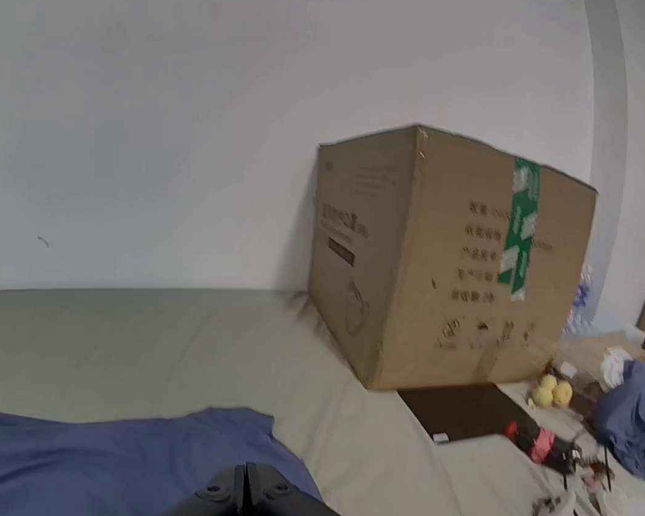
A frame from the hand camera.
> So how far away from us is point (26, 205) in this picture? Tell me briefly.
It's roughly 0.875 meters from the lens.
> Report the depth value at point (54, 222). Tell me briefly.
0.921 meters or so.
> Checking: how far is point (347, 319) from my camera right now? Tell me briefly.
Depth: 0.807 meters.
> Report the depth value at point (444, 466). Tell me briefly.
Roughly 0.463 meters from the viewpoint.
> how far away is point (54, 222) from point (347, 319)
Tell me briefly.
Best guess: 0.981 meters.
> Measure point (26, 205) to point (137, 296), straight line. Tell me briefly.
Roughly 0.526 meters.
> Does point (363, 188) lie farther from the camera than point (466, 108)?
nope
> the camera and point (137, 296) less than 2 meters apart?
yep
